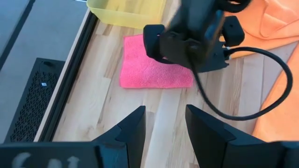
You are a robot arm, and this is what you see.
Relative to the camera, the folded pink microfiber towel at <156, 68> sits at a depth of 38 cm.
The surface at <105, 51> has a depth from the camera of 40 cm.
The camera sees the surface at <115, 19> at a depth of 39 cm.
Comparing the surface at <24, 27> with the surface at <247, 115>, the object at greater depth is the surface at <24, 27>.
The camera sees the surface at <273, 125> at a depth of 31 cm.
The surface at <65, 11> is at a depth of 154 cm.
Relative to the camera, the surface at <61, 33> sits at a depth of 147 cm.
